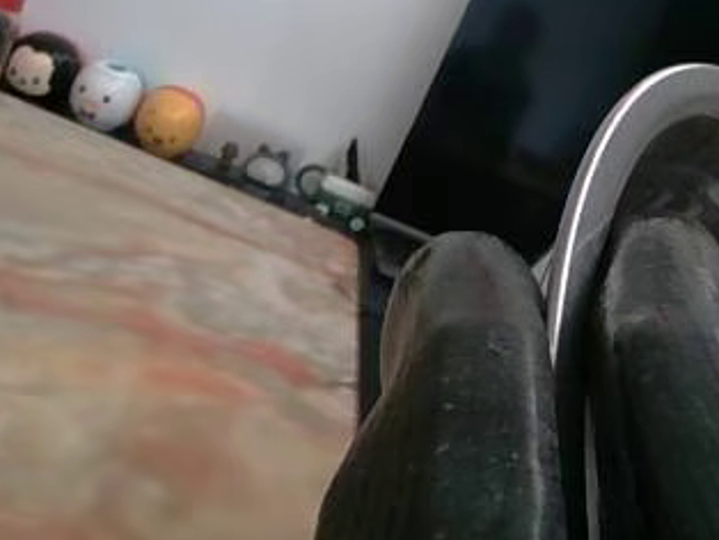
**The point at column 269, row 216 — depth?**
Roughly 91.6 centimeters

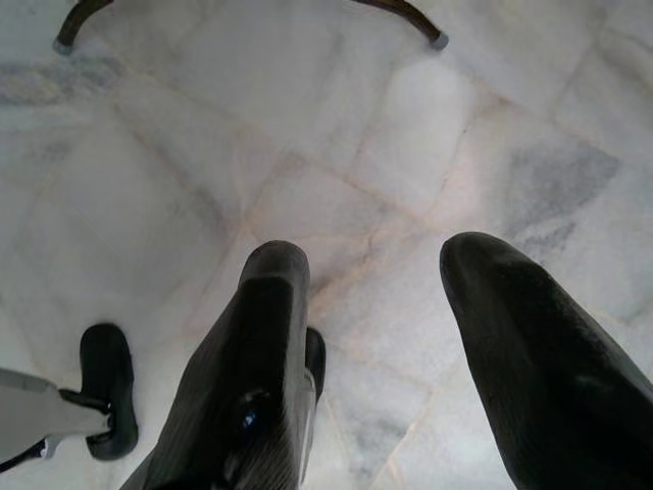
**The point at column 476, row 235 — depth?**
Roughly 9.9 centimeters

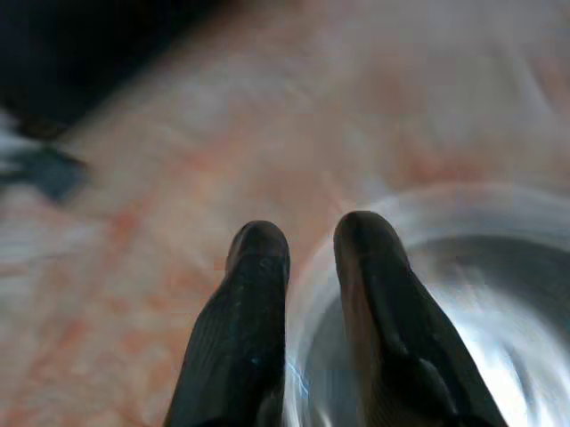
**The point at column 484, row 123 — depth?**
Roughly 24.3 centimeters

